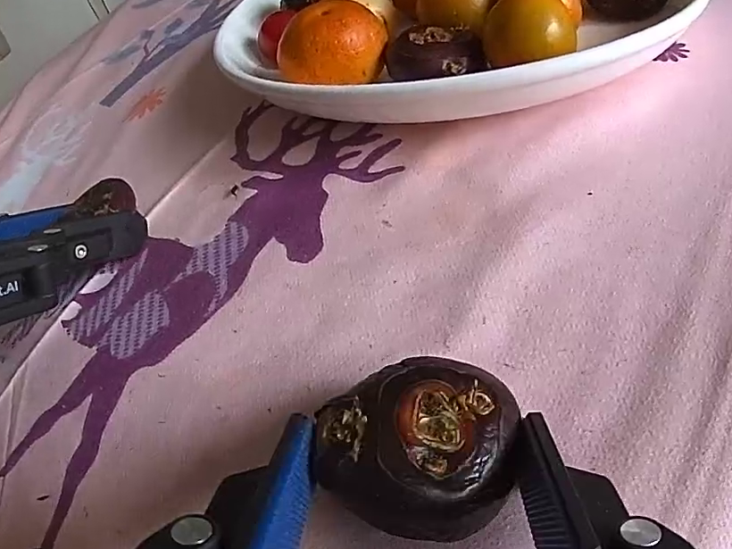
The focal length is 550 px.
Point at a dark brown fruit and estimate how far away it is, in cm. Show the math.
Pixel: (412, 447)
Edge pixels: (316, 440), (510, 454)
Span in pixels = √((510 − 316)² + (454 − 440)²) = 195 px
Actual span ≈ 4.1 cm
Depth = focal length × actual span / span in pixels = 550 × 4.1 / 195 = 11.6 cm
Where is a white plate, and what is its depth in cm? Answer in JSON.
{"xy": [611, 49], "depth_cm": 16.3}
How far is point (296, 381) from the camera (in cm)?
15.4
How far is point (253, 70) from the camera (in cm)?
24.1
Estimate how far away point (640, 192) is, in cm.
17.1
